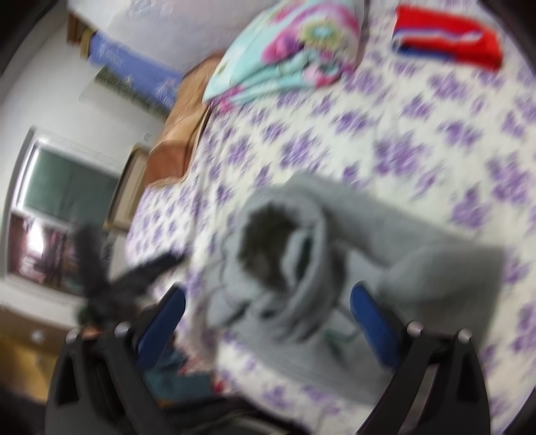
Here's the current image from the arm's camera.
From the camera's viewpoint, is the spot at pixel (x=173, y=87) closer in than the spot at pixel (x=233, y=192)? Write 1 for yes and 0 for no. 0
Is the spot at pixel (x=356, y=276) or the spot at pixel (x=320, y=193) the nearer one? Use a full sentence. For the spot at pixel (x=356, y=276) versus the spot at pixel (x=320, y=193), closer to the camera is the spot at pixel (x=356, y=276).
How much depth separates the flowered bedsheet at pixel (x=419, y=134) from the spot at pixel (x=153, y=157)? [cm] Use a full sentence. The range offset of the spot at pixel (x=153, y=157) beyond the flowered bedsheet at pixel (x=419, y=134) is 45.4 centimeters.
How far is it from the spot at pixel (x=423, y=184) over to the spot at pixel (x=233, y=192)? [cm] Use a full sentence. The distance of the spot at pixel (x=423, y=184) from the spot at pixel (x=233, y=192) is about 32.2 centimeters.
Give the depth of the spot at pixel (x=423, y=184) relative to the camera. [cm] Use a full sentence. The depth at the spot at pixel (x=423, y=184) is 18.3 centimeters.
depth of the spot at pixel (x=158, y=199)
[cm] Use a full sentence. The camera is separated from the spot at pixel (x=158, y=199) by 67.0 centimeters.
